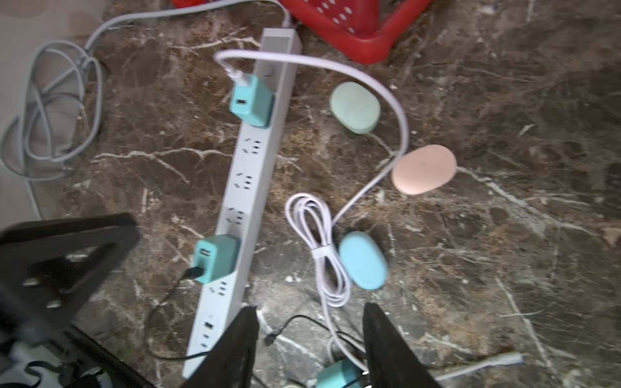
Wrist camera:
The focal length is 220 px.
The real-world width of the teal plug @ 216,248 is close to 4.6 cm.
As far as I can tell, the power strip @ 246,190 is 26.8 cm from the camera.
Seen from the camera, the teal plug @ 216,248 lies at a depth of 22.3 cm.
